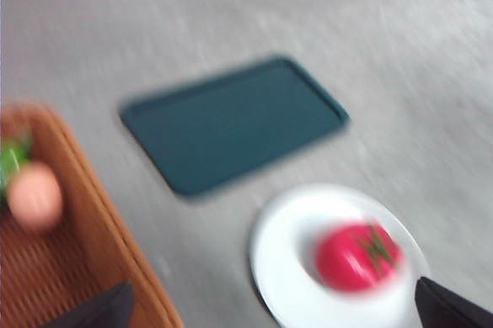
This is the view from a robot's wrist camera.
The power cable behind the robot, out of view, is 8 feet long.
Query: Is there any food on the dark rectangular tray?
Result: No, it's empty.
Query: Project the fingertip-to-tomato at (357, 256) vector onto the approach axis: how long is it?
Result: 8.2 inches
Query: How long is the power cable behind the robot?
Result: The power cable is 8 feet long.
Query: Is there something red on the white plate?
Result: Yes, there is a red tomato on the white plate.
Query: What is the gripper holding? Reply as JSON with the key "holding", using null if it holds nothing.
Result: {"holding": null}
